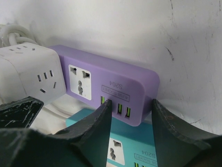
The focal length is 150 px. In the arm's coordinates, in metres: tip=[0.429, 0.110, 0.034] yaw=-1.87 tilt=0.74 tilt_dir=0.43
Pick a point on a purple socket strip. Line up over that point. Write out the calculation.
Purple socket strip: pixel (107, 81)
Where the gripper would land: (130, 101)
Error right in the image ≈ -0.015 m
Error up in the image ≈ 0.022 m
Image right, in the arm's axes = (cos(yaw), sin(yaw)) = (cos(-1.87), sin(-1.87)) = (-0.295, -0.956)
Image up, in the arm's axes = (-sin(yaw), cos(yaw)) = (0.956, -0.295)
Move = error right × image right + error up × image up = -0.015 × (-0.295, -0.956) + 0.022 × (0.956, -0.295) = (0.025, 0.008) m
New position = tip + move = (0.429, 0.110) + (0.025, 0.008) = (0.454, 0.118) m
Length of the move = √(0.025² + 0.008²) = 0.026 m
Lined up before moving (within 0.02 m)? 0.026 ≥ 0.02, so no
